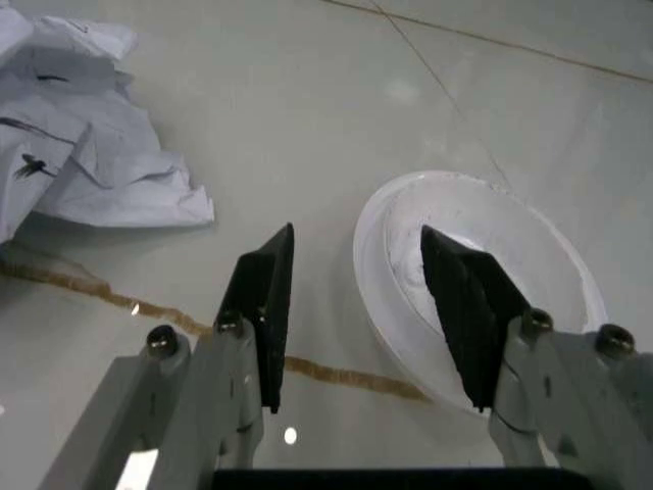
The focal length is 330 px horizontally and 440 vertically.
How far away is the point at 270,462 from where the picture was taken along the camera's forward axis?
0.338ft

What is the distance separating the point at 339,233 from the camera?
0.501 ft

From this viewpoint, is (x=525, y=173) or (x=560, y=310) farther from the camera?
(x=525, y=173)

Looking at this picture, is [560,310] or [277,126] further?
[277,126]

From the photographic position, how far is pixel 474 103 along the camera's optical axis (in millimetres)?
228

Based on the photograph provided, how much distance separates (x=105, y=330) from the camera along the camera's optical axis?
119 millimetres

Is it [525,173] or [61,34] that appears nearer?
[61,34]

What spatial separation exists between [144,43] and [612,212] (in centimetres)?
30.7

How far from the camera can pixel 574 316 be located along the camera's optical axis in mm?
119

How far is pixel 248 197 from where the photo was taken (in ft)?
0.527

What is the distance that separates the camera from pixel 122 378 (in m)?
0.070

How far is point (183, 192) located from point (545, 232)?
159 mm

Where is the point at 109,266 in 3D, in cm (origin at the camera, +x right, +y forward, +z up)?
(-8.7, 13.3, -0.5)

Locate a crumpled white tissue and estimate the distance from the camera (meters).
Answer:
(88,168), 0.135 meters

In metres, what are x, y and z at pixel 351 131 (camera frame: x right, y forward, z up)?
(0.017, 0.197, 0.053)

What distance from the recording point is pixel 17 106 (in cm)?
11.3

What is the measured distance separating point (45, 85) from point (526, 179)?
23.6cm
